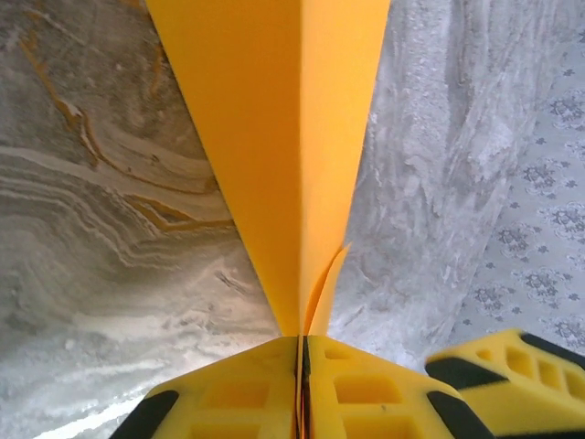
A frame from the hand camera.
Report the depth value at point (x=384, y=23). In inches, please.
5.7

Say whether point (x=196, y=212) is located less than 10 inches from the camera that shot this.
yes

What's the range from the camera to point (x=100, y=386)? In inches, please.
3.9

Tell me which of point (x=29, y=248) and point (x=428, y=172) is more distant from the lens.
point (x=428, y=172)

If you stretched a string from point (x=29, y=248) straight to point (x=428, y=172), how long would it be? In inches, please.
9.1

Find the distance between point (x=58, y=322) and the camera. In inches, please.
3.3

